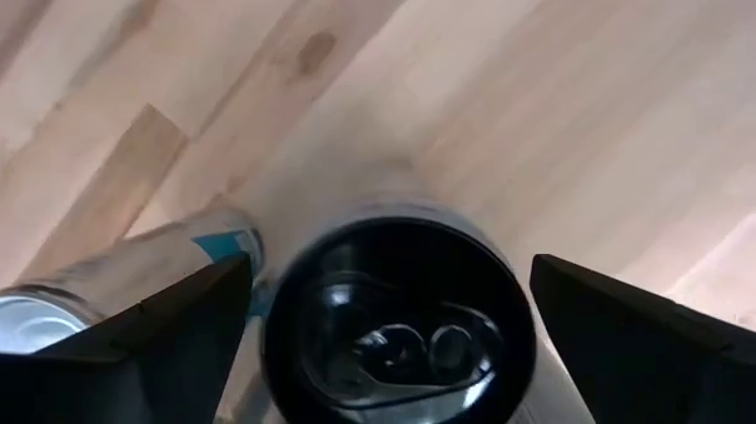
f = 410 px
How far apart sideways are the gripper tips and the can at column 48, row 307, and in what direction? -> Around 9.5 centimetres left.
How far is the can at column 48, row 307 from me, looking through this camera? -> Its depth is about 10.8 centimetres.
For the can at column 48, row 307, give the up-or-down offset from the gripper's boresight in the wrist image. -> Go 1.0 centimetres down.
